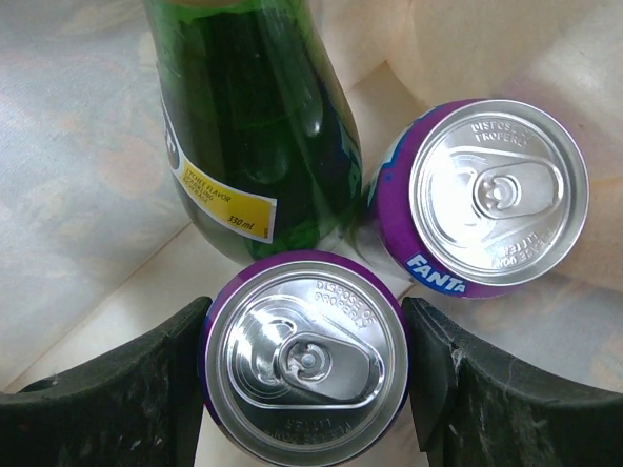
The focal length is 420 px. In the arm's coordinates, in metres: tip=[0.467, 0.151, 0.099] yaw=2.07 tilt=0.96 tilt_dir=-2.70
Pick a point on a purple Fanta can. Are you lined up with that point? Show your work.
Purple Fanta can: pixel (303, 363)
Spot straight below the gripper: (310, 305)
Error right in the picture ~ -0.003 m
Error up in the picture ~ -0.014 m
Picture right, in the arm's axes = (cos(yaw), sin(yaw)) = (cos(2.07), sin(2.07)) = (-0.479, 0.878)
Picture up, in the arm's axes = (-sin(yaw), cos(yaw)) = (-0.878, -0.479)
Move = error right * picture right + error up * picture up = -0.003 * (-0.479, 0.878) + (-0.014) * (-0.878, -0.479) = (0.014, 0.004) m
Goal = tip + move = (0.467, 0.151) + (0.014, 0.004) = (0.481, 0.155) m
Distance to move = sqrt(0.014**2 + 0.004**2) = 0.015 m
Lined up (within 0.02 m)? 0.015 < 0.02, so yes
